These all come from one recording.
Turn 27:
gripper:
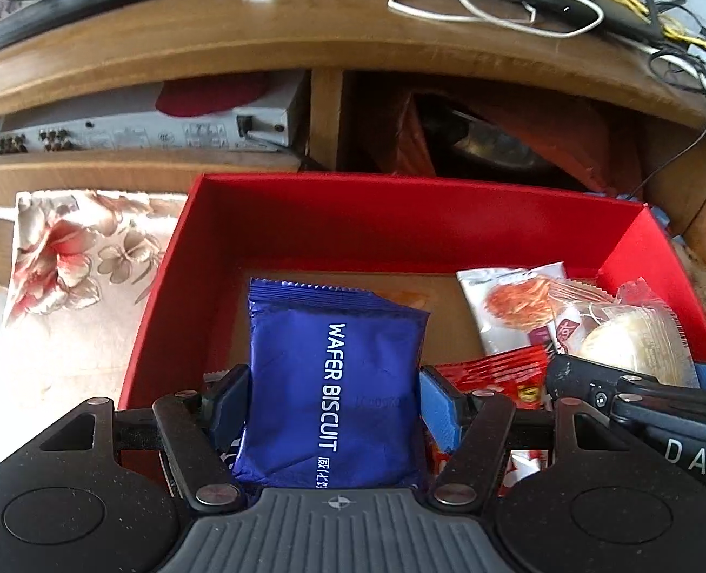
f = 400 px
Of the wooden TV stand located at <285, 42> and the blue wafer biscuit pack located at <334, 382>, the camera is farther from the wooden TV stand.
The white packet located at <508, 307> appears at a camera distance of 8.4 inches.
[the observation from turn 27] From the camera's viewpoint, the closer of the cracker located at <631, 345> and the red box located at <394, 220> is the cracker.
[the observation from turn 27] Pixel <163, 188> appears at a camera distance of 9.8 inches.
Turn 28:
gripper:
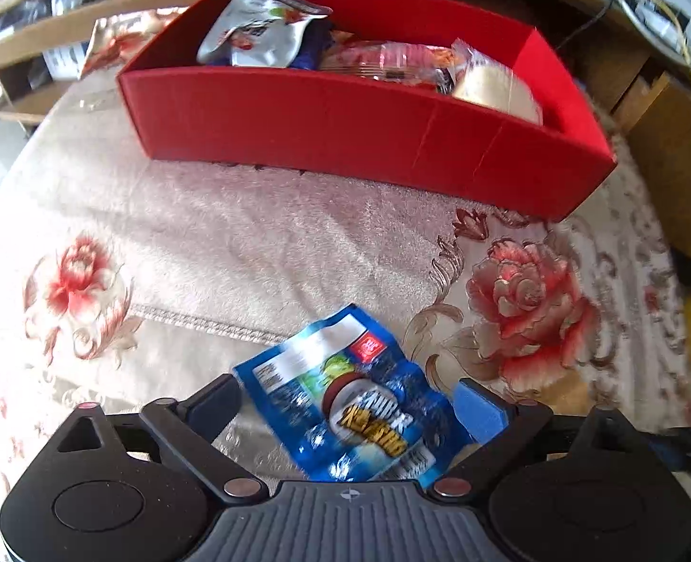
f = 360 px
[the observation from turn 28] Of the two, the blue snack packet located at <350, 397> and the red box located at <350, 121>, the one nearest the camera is the blue snack packet.
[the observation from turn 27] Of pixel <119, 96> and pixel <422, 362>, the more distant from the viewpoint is pixel <119, 96>.
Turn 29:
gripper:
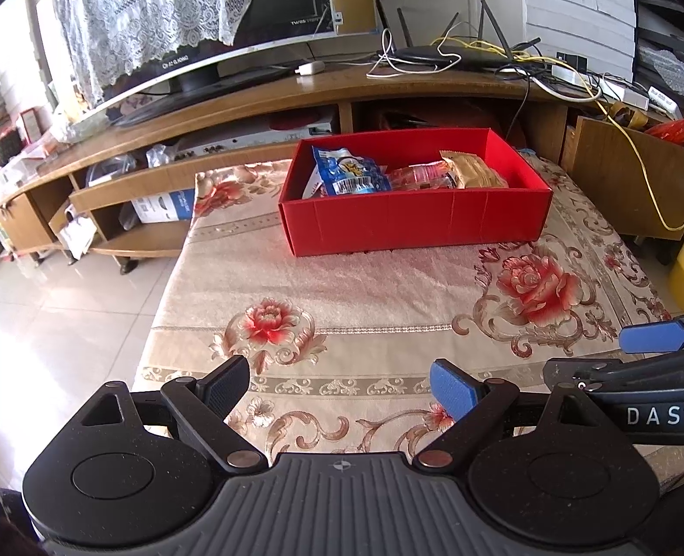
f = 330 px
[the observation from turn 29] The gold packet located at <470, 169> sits 12.4 inches from the camera.
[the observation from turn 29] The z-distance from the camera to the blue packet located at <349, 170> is 12.7 inches.
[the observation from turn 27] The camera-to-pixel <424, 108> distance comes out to 11.7 inches.
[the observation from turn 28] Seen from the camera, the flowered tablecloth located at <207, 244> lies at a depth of 6.9 inches.
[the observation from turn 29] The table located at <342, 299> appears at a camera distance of 11.7 inches.
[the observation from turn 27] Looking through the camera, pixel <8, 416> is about 6.6 inches away.
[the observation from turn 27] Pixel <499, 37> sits 8.2 inches from the camera.
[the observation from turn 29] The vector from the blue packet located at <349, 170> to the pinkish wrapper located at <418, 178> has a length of 3.1 inches.
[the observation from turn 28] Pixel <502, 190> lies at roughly 7.6 inches from the camera.
